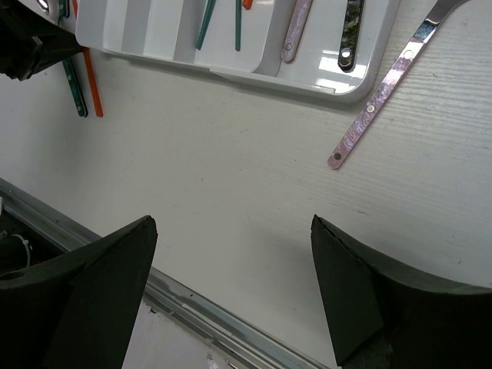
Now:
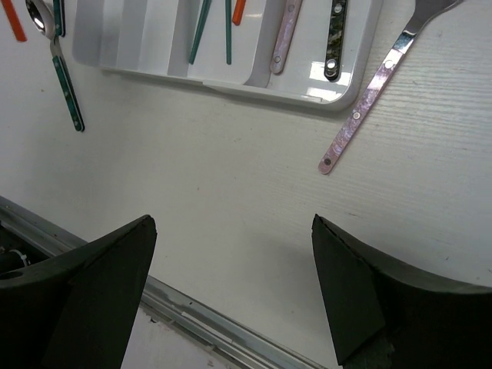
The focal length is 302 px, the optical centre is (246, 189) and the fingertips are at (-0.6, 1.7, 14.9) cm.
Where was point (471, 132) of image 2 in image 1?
out of view
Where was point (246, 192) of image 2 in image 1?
[251, 185]
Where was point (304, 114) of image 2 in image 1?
[315, 106]
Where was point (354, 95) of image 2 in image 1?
[368, 87]
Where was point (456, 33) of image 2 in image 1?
[483, 22]
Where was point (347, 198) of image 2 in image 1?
[357, 195]
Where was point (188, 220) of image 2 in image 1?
[191, 212]
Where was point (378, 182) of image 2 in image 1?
[390, 179]
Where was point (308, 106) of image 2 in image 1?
[320, 97]
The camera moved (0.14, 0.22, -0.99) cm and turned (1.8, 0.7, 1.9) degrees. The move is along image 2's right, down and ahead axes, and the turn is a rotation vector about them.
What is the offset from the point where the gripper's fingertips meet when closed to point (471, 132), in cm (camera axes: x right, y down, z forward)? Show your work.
Same point in image 1: out of view, so can't triangulate
Depth by eye ≈ 22.6 cm
Right of the camera ≈ 17.1 cm
Down from the camera ≈ -4.3 cm
From the fingertips = (right, down, depth) − fingertips = (17.1, -4.3, 22.6) − (-0.6, 1.7, 14.9) = (17.7, -6.0, 7.7) cm
Is that point where the fingertips would close? no
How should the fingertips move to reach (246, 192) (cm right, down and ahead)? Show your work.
Same point in image 1: (251, 185)
Lens distortion: small
Without the rotation = (251, 185) rotated by (-1.8, -0.7, -1.9) degrees = (247, 194)
Shift in y = 194 − 192 = 2 px, too small to triangulate
Depth by eye ≈ 32.0 cm
Right of the camera = (x − centre x) × depth / focal length = (246 − 246) × 32.0 / 302 = 0.0 cm
Down from the camera = (y − centre y) × depth / focal length = (192 − 189) × 32.0 / 302 = 0.3 cm
From the fingertips = (right, down, depth) − fingertips = (0.0, 0.3, 32.0) − (-0.6, 1.7, 14.9) = (0.6, -1.4, 17.1) cm
Is that point where the fingertips would close? no
